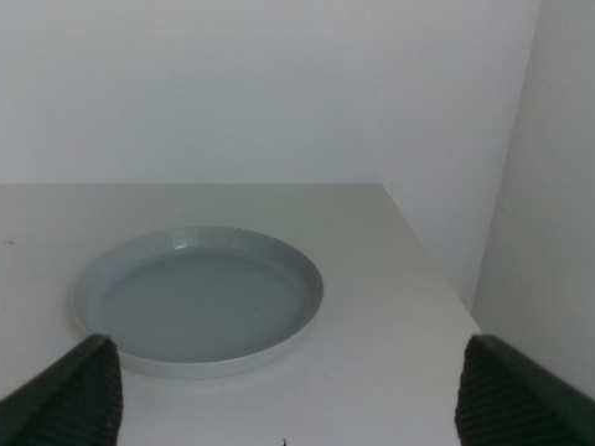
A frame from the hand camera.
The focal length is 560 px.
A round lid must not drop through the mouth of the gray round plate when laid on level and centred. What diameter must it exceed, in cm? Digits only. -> 17.5
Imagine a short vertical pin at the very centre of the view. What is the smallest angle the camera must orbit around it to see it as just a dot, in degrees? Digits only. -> 64
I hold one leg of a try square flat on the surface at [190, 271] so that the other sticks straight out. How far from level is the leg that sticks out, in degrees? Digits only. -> 90
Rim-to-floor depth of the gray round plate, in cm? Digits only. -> 1.6
